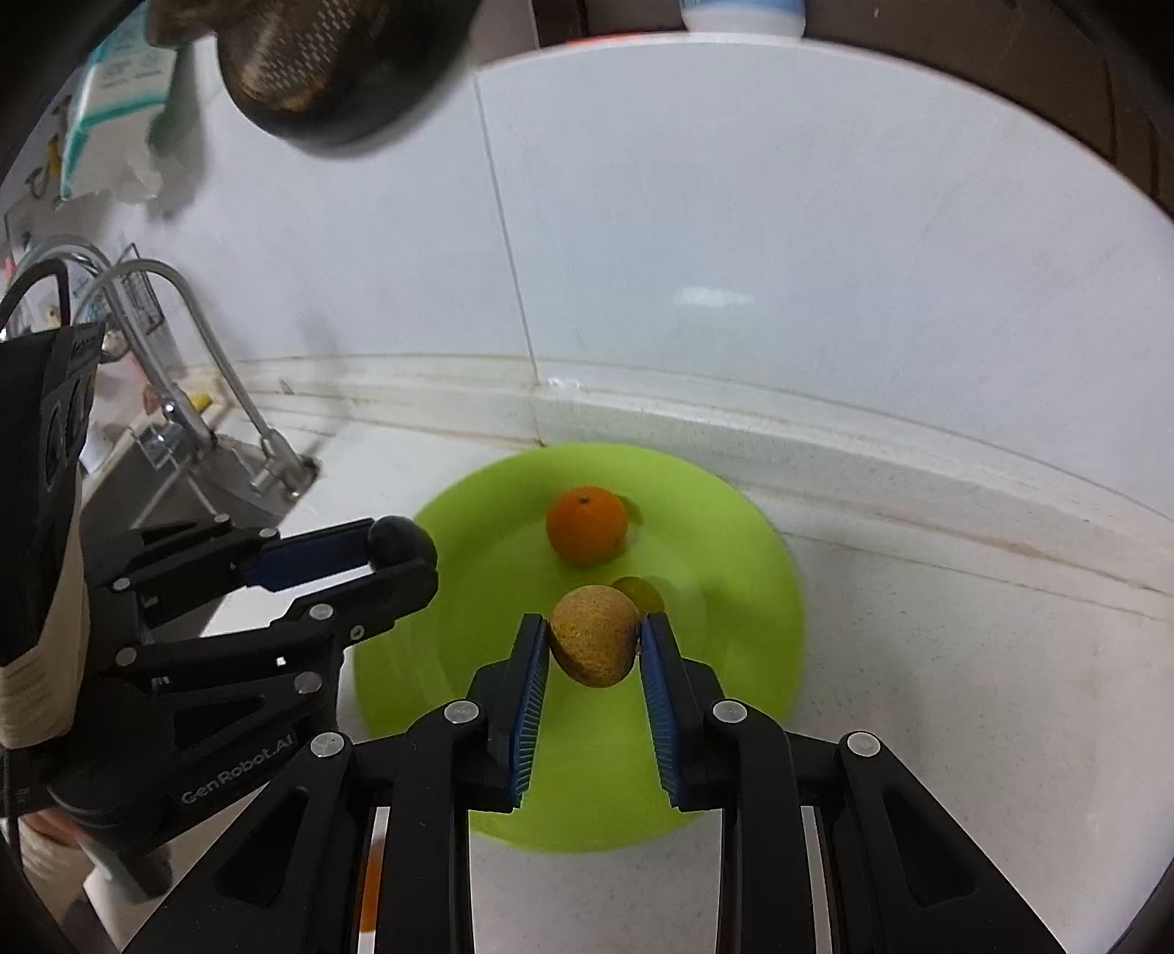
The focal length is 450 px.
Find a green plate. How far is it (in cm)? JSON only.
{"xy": [698, 541], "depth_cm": 22.9}
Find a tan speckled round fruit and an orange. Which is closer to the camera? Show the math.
Tan speckled round fruit: at (593, 621), depth ≈ 10.5 cm
Orange: at (588, 518), depth ≈ 21.9 cm
Compare the depths: 10.5 < 21.9
Closer: tan speckled round fruit
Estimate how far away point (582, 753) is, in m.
0.17
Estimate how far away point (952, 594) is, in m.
0.20
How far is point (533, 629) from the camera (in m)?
0.10
